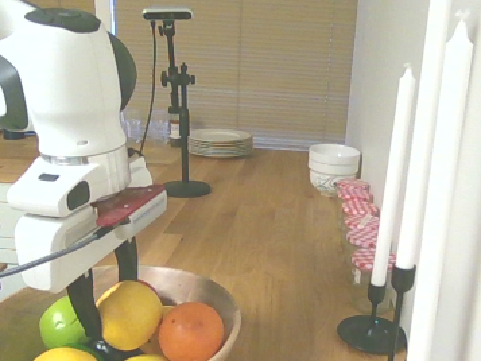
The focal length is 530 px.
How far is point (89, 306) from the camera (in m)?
0.58
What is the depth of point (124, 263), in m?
0.64
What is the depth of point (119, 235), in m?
0.60
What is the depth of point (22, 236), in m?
0.50
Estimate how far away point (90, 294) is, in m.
0.58
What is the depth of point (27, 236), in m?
0.50
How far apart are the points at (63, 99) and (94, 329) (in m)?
0.26
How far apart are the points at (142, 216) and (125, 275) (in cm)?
7.5
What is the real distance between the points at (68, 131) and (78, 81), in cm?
5.0
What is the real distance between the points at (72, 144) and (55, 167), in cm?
3.0
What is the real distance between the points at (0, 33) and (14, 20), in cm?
2.6
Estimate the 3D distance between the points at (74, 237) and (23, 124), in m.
0.12
